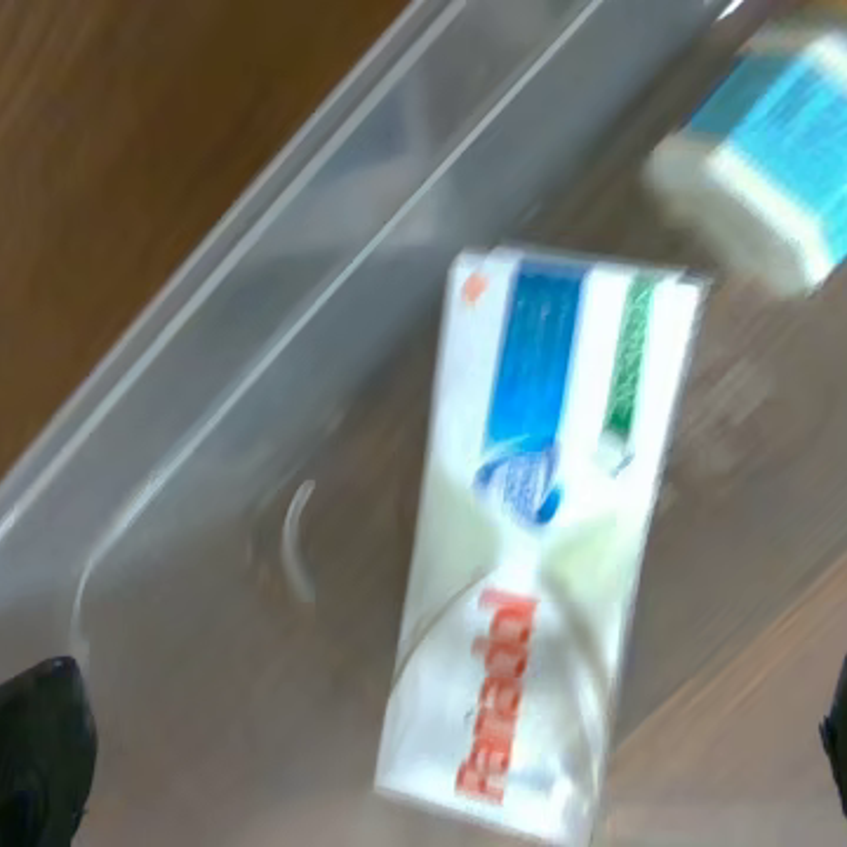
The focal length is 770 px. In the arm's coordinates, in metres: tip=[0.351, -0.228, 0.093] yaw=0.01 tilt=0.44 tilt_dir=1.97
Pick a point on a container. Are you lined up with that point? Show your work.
Container: pixel (137, 403)
Where the gripper would land: (519, 574)
Error right in the image ≈ -0.110 m
Error up in the image ≈ 0.034 m
Image right, in the arm's axes = (cos(yaw), sin(yaw)) = (cos(0.01), sin(0.01)) = (1.000, 0.010)
Image up, in the arm's axes = (-sin(yaw), cos(yaw)) = (-0.010, 1.000)
Move = error right × image right + error up × image up = -0.110 × (1.000, 0.010) + 0.034 × (-0.010, 1.000) = (-0.110, 0.033) m
Target = tip + move = (0.351, -0.228) + (-0.110, 0.033) = (0.241, -0.195) m
Distance to move = √((-0.110)² + 0.033²) = 0.115 m
Lined up (within 0.02 m)? 0.115 ≥ 0.02, so no
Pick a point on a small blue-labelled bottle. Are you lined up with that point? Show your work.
Small blue-labelled bottle: pixel (808, 154)
Where the gripper would land: (519, 574)
Error right in the image ≈ 0.053 m
Error up in the image ≈ 0.082 m
Image right, in the arm's axes = (cos(yaw), sin(yaw)) = (cos(0.01), sin(0.01)) = (1.000, 0.010)
Image up, in the arm's axes = (-sin(yaw), cos(yaw)) = (-0.010, 1.000)
Move = error right × image right + error up × image up = 0.053 × (1.000, 0.010) + 0.082 × (-0.010, 1.000) = (0.052, 0.083) m
Target = tip + move = (0.351, -0.228) + (0.052, 0.083) = (0.403, -0.145) m
Distance to move = √(0.052² + 0.083²) = 0.098 m
Lined up (within 0.02 m)? 0.098 ≥ 0.02, so no
